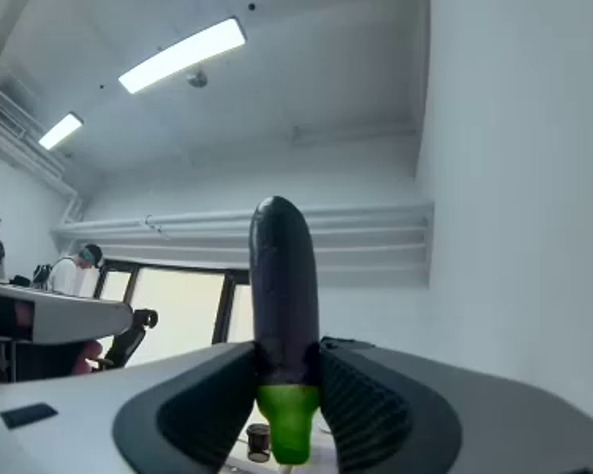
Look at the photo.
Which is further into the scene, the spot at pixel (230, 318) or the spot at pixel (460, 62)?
The spot at pixel (230, 318) is farther.
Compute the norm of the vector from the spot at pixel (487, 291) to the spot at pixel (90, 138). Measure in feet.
About 15.2 feet, straight-line.
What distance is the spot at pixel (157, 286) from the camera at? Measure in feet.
About 9.7 feet from the camera.
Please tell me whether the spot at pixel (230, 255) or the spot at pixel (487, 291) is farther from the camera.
The spot at pixel (230, 255) is farther.
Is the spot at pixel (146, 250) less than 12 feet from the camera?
yes
